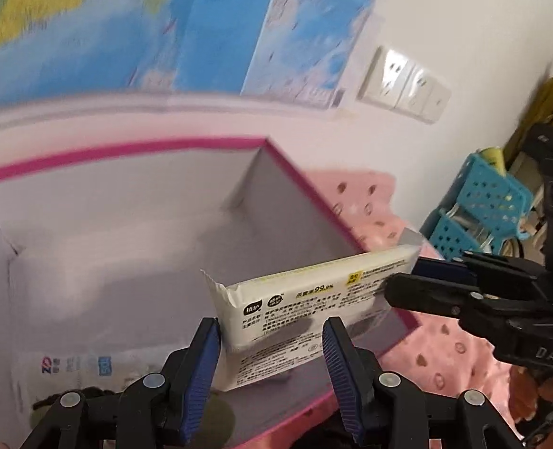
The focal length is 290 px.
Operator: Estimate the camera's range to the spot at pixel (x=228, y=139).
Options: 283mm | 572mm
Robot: 283mm
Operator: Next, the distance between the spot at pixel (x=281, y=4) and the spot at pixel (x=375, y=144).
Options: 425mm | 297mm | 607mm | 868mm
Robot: 297mm
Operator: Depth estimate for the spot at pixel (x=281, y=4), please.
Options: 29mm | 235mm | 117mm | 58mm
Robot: 235mm
